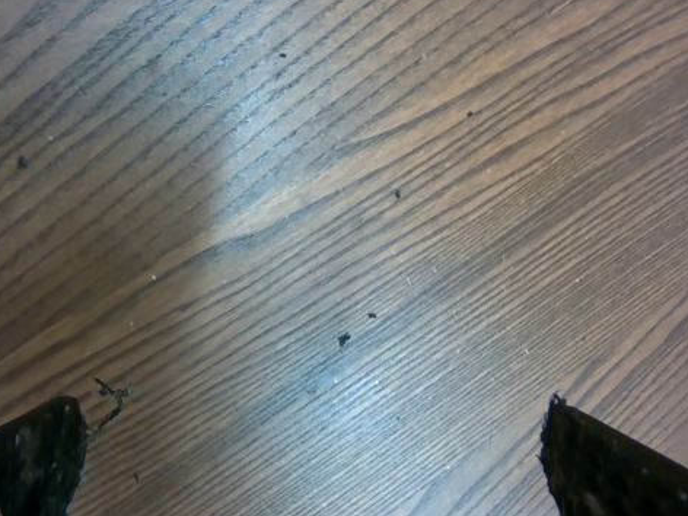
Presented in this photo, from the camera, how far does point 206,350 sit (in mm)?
186

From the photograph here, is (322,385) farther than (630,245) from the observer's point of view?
No

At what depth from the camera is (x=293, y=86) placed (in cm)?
17.6

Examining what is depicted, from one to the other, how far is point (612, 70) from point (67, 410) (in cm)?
24.7

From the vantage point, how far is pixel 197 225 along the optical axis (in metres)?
0.17

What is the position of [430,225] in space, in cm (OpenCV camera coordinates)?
(3.7, -1.4, 20.6)

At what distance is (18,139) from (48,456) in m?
0.12

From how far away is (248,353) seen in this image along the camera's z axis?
0.629ft

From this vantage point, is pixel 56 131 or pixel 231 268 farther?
pixel 231 268

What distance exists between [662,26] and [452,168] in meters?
0.12

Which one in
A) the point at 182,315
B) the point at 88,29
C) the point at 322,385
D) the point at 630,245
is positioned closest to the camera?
the point at 88,29

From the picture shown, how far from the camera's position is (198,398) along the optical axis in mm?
189

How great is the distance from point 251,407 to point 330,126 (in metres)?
0.12

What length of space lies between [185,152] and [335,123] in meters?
0.06

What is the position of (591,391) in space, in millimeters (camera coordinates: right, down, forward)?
(131, 71, 256)

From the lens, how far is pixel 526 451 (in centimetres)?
25.1

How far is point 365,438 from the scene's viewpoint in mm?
218

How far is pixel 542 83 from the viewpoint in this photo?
20.9 cm

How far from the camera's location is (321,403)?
20.7 cm

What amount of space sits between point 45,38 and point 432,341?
0.620 ft

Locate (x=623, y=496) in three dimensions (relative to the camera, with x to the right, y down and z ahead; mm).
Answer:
(42, 36, 74)

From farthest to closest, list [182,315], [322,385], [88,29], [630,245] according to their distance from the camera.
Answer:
[630,245] → [322,385] → [182,315] → [88,29]
